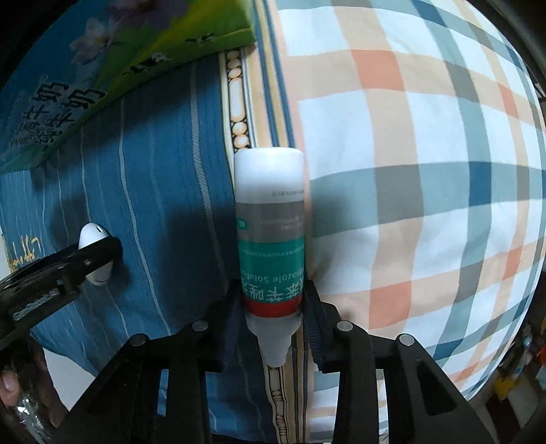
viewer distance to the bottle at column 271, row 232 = 8.7 cm
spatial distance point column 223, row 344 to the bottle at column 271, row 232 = 4.8 cm
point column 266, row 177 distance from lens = 8.2 cm
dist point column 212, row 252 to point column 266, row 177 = 7.2 cm
